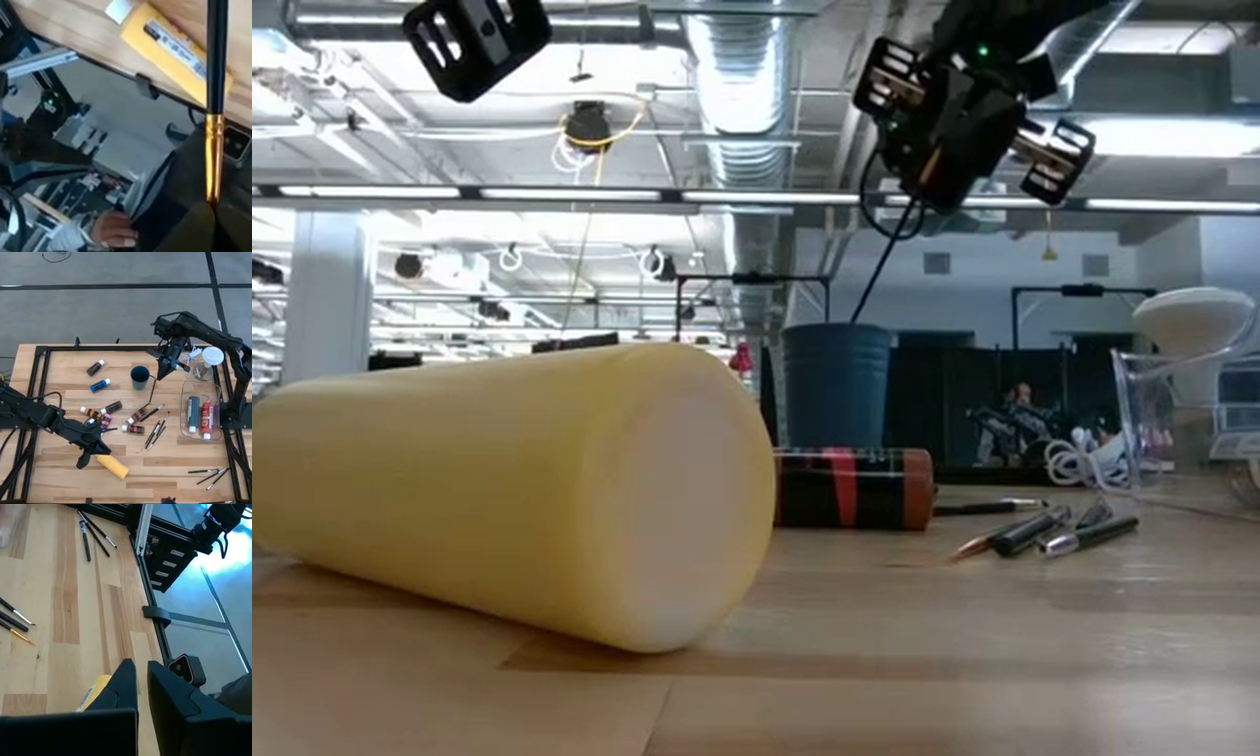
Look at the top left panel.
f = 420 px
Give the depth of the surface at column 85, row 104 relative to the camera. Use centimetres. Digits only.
400.3
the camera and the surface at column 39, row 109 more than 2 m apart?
No
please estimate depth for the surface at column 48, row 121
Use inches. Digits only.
38.2
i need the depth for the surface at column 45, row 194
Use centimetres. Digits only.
412.0
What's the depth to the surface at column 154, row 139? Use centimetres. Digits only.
366.8
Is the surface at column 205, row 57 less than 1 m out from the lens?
Yes
